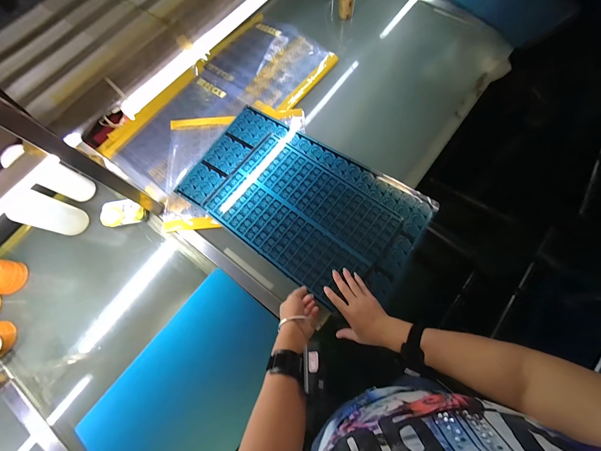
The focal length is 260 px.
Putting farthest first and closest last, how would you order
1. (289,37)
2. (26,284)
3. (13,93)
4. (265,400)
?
(289,37), (26,284), (13,93), (265,400)

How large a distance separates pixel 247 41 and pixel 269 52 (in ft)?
0.302

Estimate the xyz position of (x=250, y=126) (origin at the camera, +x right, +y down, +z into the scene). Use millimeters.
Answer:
(-144, -288, 741)

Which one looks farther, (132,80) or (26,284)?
(26,284)

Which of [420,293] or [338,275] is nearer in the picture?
[338,275]

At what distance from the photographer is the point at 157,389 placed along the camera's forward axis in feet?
1.883

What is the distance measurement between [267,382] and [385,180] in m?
0.533

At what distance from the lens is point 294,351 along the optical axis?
416 mm

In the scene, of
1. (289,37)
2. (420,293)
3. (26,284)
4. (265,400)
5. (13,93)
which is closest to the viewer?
(265,400)

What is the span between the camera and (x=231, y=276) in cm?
61.8

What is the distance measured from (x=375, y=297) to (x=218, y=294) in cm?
36.7

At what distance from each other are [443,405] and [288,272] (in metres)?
0.411

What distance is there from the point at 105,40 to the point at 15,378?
0.749 m

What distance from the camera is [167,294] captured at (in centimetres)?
66.8

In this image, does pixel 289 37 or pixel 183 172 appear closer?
pixel 183 172

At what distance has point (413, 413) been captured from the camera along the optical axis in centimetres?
24.6

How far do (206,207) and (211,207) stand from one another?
0.050 feet

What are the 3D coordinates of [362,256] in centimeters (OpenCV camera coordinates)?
(15.1, 7.6, 62.2)

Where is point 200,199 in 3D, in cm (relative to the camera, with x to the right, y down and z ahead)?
(-26.9, -6.9, 68.5)

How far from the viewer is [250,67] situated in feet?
2.606

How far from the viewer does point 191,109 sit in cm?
78.1

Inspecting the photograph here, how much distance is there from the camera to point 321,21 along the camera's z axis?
94.2 cm

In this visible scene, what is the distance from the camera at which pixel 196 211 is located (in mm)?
679
